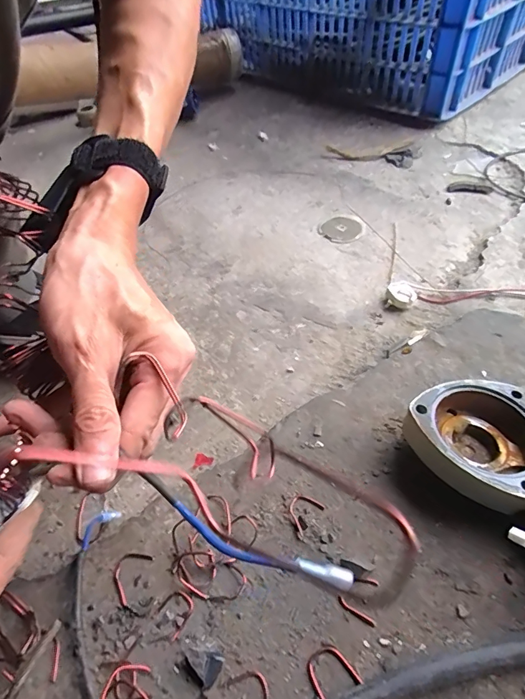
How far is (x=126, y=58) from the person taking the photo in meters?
0.271

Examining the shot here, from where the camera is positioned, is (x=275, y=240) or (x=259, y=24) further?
(x=259, y=24)

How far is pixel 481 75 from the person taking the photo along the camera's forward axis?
71.4cm

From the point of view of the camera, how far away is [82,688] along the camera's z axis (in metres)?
0.224

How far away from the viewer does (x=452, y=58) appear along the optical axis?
613 millimetres

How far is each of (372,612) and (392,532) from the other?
0.148 ft

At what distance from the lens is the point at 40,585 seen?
0.254 metres

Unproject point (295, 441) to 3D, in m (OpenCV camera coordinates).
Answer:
(0.023, 0.065, 0.305)

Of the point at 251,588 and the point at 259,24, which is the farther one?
the point at 259,24

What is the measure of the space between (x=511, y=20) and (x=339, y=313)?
63.6 centimetres

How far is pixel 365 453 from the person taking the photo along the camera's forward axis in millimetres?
295

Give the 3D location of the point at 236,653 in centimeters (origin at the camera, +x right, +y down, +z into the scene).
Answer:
(-1.4, 16.2, 22.9)

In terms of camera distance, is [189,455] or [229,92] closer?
[189,455]

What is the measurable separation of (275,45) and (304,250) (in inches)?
21.58

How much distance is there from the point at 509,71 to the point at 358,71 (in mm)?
276

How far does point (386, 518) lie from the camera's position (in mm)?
267

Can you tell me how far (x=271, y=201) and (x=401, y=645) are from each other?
51.9 cm

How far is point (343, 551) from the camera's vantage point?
0.836 ft

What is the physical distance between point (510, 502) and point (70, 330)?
248 millimetres

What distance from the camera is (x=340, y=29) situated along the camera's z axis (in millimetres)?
700

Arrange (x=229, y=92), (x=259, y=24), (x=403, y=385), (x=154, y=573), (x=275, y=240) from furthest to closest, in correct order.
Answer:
1. (x=229, y=92)
2. (x=259, y=24)
3. (x=275, y=240)
4. (x=403, y=385)
5. (x=154, y=573)

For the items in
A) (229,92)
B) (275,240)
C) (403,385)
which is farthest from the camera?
(229,92)

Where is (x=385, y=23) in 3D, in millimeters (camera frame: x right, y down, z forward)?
(189, -503, 652)
